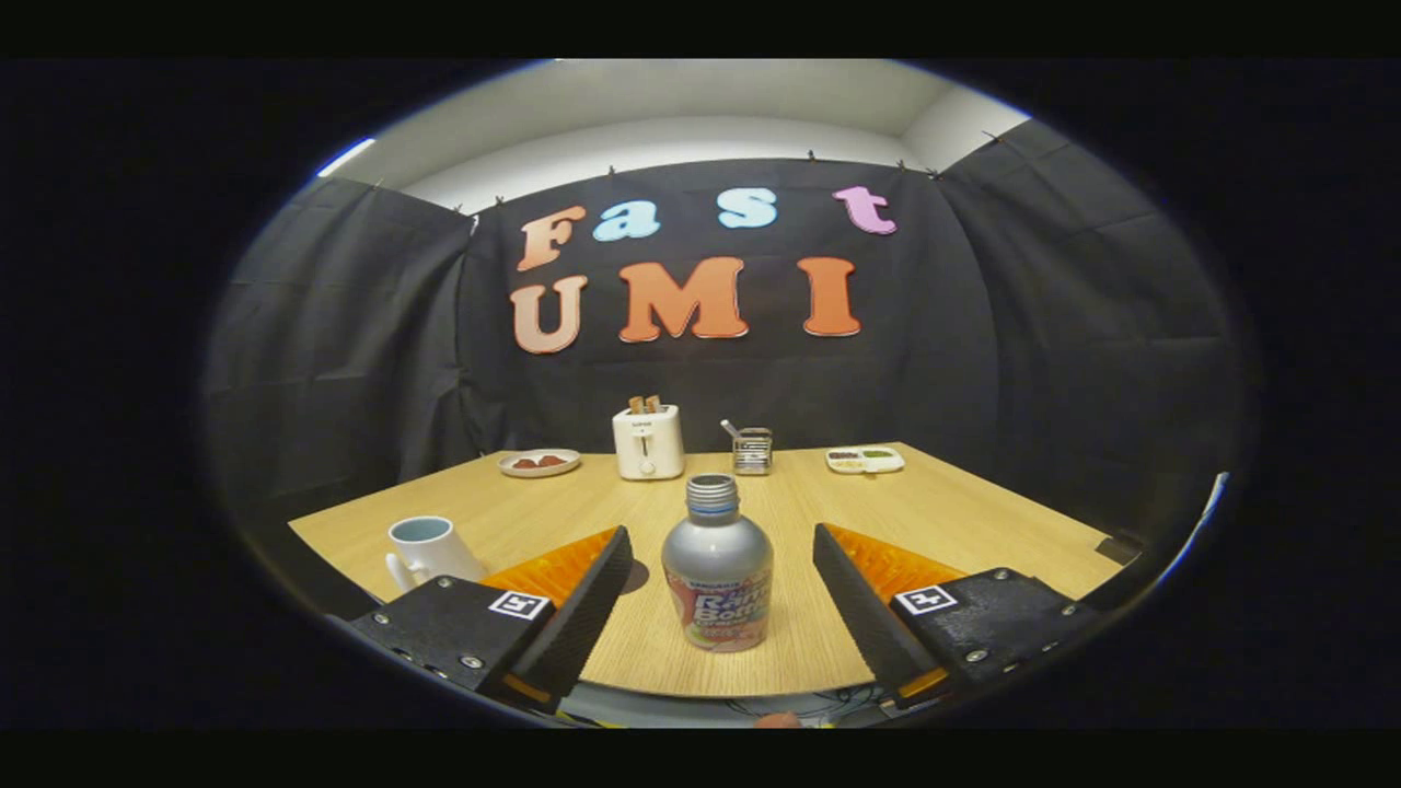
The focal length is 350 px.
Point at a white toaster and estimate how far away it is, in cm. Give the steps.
Pixel: (648, 442)
Endpoints: (616, 448), (681, 439)
Size in the image = sqrt((681 - 616)^2 + (448 - 439)^2) = 66 px
Physical size ≈ 13.6 cm
Distance from the camera = focal length * physical size / size in the image = 350 * 13.6 / 66 = 72.1 cm
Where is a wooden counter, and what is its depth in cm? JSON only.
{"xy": [963, 514], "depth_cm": 37.2}
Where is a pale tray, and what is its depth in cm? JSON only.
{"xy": [865, 460], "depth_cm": 68.4}
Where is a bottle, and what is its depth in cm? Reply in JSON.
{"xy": [717, 564], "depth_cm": 18.1}
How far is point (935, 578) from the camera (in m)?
0.081
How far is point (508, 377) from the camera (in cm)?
102.7
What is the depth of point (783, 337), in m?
0.923
